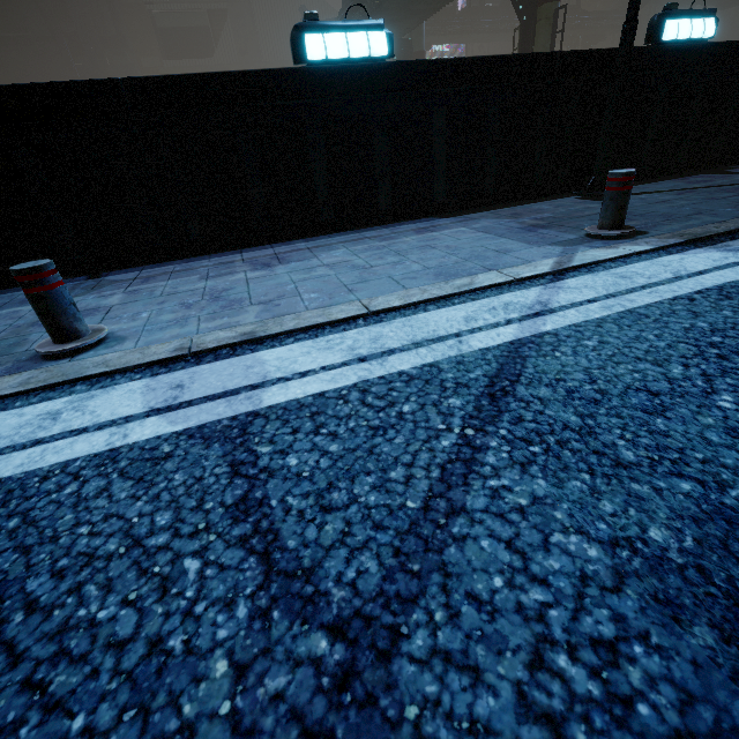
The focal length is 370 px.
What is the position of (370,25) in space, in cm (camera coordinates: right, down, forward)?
(1, -435, 468)

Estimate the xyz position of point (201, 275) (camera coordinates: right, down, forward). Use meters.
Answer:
(-1.90, -1.06, 4.18)

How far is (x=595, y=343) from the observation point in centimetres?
202

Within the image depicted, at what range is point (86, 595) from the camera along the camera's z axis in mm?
1078

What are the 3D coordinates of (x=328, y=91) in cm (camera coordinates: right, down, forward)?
(-54, -364, 485)

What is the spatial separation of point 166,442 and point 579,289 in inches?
111

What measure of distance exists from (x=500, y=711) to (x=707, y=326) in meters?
2.27

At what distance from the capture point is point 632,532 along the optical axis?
1.07 meters

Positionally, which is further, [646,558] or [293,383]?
[293,383]

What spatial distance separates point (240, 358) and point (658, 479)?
7.07 feet

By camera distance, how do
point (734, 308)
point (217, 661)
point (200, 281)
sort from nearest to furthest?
point (217, 661)
point (734, 308)
point (200, 281)

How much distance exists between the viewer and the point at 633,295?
2.52 metres

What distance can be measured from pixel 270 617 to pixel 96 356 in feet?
7.79

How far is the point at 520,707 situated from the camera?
0.77m

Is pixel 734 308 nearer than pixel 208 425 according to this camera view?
No

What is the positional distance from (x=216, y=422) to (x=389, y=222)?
15.9 ft

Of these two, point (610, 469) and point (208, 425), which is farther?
point (208, 425)

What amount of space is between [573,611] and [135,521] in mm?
1376

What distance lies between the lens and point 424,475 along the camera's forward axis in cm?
134

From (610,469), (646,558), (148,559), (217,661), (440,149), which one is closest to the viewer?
(217,661)

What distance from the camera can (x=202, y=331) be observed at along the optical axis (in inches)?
107

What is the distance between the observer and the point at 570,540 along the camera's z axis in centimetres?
107

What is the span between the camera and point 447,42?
4438 centimetres
